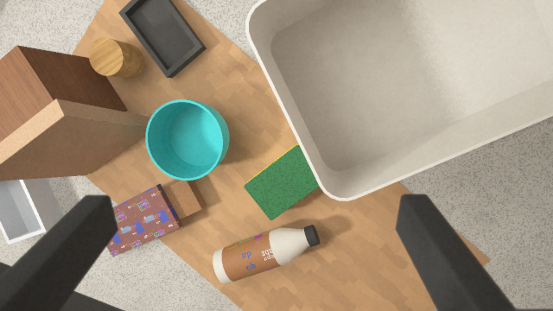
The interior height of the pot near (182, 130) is 0.05 metres.
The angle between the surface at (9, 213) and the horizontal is 90 degrees.
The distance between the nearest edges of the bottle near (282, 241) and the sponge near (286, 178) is 0.02 metres.
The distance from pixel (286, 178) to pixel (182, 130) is 0.18 metres.
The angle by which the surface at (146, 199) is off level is 9 degrees.
